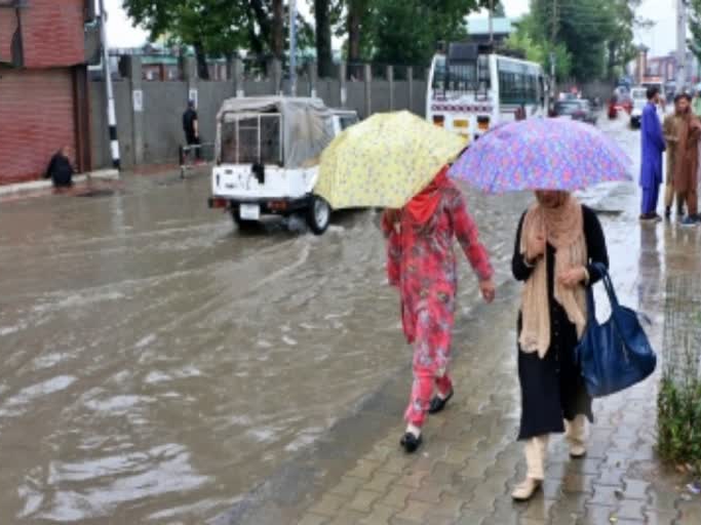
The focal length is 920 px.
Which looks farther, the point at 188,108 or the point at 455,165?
the point at 188,108

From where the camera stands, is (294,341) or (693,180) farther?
(693,180)

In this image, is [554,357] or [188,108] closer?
[554,357]

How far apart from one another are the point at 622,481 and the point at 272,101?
32.6 ft

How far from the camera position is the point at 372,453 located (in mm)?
5176

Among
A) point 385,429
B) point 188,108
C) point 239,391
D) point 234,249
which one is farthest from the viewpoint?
point 188,108

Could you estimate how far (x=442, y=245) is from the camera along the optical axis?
5123 millimetres

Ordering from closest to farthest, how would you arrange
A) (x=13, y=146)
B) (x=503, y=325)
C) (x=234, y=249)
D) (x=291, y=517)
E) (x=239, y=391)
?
(x=291, y=517) → (x=239, y=391) → (x=503, y=325) → (x=234, y=249) → (x=13, y=146)

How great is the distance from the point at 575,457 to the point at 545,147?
1768mm

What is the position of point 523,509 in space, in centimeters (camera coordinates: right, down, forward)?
(82, 116, 435)

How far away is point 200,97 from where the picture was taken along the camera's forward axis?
95.3ft

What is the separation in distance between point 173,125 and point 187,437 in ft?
75.0

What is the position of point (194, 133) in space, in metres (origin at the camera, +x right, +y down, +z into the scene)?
(-4.45, -3.68, 26.33)

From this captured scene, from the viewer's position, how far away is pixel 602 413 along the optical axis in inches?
221

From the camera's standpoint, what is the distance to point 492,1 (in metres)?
49.7

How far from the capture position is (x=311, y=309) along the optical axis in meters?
9.19

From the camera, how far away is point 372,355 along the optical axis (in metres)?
7.61

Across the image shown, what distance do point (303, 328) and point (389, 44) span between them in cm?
4095

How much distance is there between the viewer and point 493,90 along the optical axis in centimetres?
2958

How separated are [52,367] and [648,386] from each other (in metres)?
4.53

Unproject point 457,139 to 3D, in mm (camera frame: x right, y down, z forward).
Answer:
(594, -683, 5143)

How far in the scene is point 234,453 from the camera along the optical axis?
563 cm

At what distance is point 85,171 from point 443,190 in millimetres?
19882
